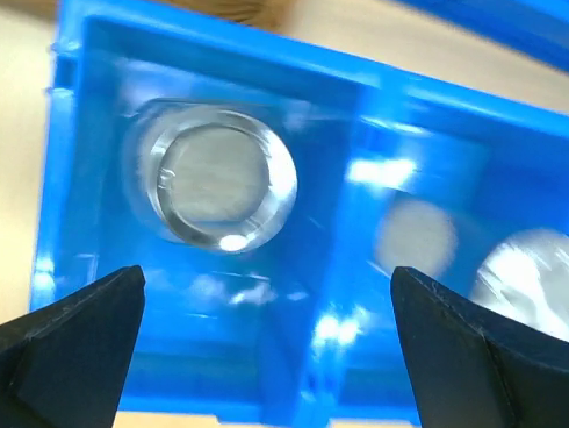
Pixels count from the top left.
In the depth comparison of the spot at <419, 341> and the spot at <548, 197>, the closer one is the spot at <419, 341>.
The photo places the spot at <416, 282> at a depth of 12.8 cm.
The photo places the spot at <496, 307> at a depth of 21.5 cm.
